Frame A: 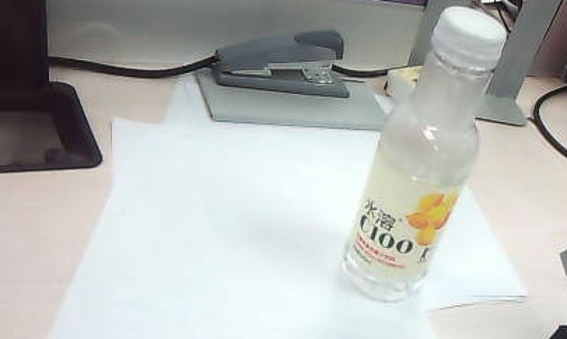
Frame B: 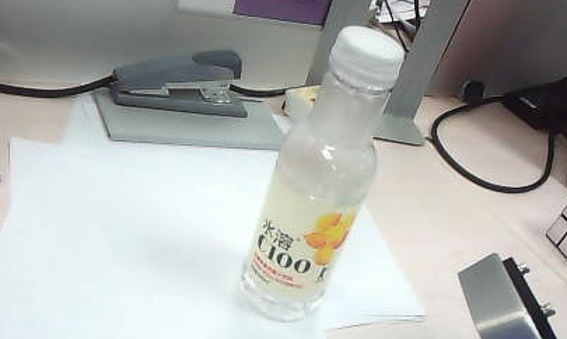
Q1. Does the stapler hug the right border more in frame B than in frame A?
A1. No.

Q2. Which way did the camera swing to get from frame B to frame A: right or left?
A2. Left.

